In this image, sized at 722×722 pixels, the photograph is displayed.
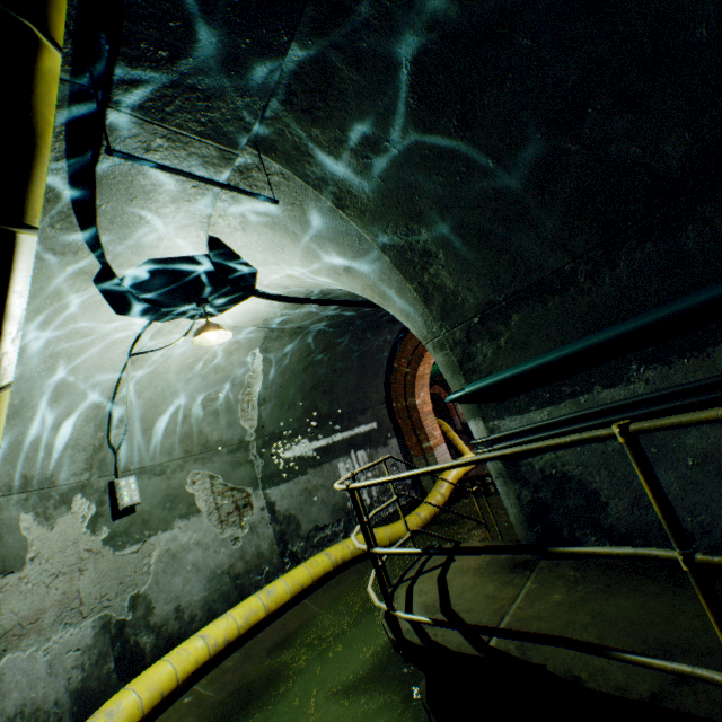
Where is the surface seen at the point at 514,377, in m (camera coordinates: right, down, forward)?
(1.33, 0.14, 3.12)

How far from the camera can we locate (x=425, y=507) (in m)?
8.16

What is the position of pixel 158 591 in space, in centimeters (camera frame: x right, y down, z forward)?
(-276, 314, 492)

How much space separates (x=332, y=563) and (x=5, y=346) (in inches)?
264

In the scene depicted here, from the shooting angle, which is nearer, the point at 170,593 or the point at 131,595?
the point at 131,595

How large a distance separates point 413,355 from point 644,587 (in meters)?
7.53

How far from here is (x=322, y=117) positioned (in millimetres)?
2574

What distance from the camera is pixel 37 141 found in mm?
973

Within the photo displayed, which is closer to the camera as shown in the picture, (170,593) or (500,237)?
(500,237)

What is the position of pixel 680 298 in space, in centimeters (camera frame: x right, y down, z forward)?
(199, -39, 224)

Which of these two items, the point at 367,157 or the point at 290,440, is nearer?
the point at 367,157

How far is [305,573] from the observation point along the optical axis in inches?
245

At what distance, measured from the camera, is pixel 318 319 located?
6371 millimetres

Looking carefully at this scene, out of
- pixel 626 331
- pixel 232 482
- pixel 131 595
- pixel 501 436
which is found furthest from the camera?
pixel 232 482

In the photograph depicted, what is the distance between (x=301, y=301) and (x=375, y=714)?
492 cm

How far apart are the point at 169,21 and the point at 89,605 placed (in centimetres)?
555

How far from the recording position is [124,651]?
171 inches

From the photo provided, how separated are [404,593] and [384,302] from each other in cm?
295

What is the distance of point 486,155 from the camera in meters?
2.61

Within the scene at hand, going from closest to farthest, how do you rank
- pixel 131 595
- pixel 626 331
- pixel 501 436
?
pixel 626 331 < pixel 501 436 < pixel 131 595

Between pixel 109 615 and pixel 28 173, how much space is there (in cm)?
534

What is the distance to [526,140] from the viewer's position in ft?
8.05

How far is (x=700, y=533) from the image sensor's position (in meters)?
2.46
